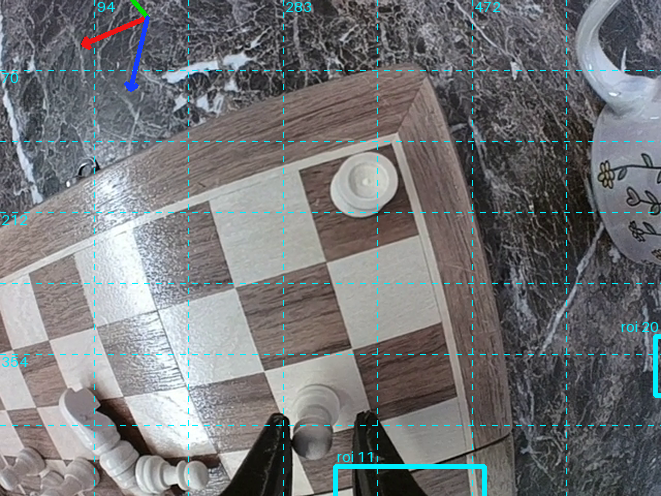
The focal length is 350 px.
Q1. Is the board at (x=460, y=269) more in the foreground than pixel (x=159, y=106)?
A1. yes

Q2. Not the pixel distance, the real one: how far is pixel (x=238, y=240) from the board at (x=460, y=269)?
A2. approx. 7.2 cm

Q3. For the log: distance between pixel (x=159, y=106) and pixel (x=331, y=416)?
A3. approx. 13.8 cm

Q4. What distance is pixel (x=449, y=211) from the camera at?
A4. approx. 10.8 cm

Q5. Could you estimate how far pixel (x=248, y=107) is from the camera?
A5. approx. 10.8 cm

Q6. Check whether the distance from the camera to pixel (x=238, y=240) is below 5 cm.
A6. no

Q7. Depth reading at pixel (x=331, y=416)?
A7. approx. 10.1 cm

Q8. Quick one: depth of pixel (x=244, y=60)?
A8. approx. 13.1 cm

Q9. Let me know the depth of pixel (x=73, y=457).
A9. approx. 12.1 cm

